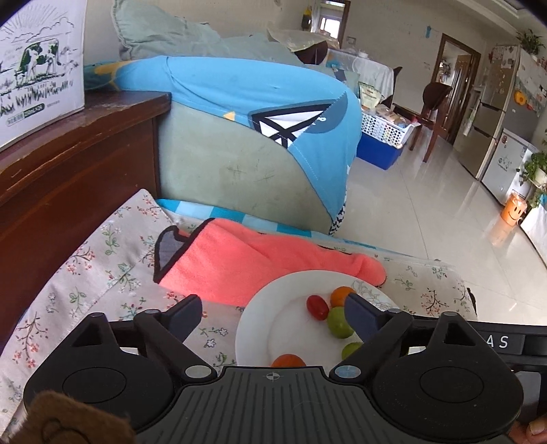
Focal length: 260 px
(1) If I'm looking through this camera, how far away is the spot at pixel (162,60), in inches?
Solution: It's about 12.4 in away.
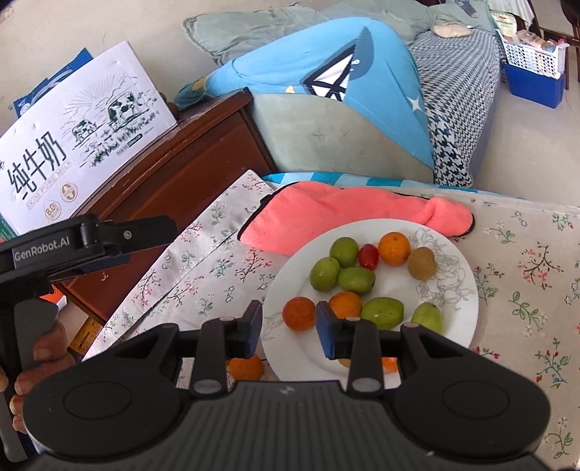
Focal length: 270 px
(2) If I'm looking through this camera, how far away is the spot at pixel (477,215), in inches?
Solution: It's about 10.0 in away.
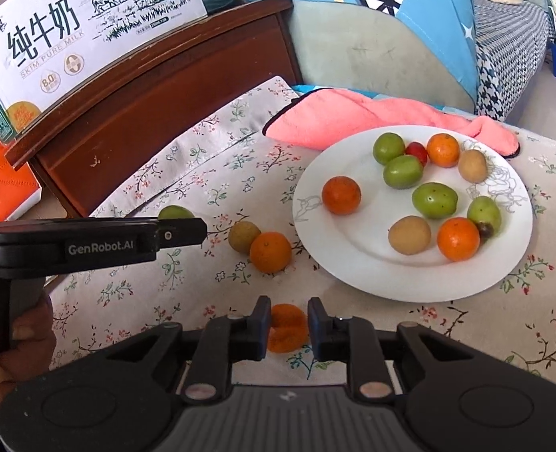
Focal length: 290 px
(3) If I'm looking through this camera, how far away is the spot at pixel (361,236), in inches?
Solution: It's about 8.6 in away.
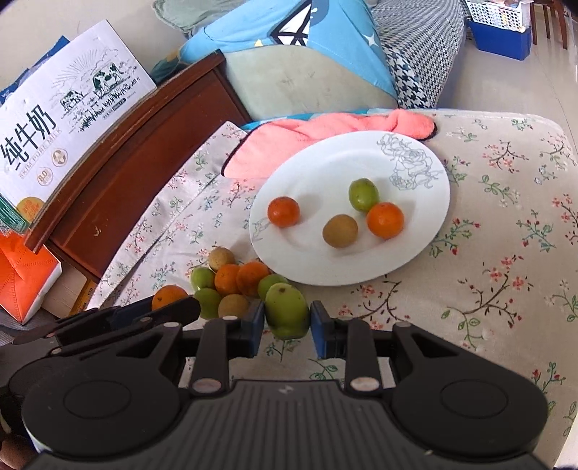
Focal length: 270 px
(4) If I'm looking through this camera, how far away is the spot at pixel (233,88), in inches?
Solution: It's about 19.7 in away.
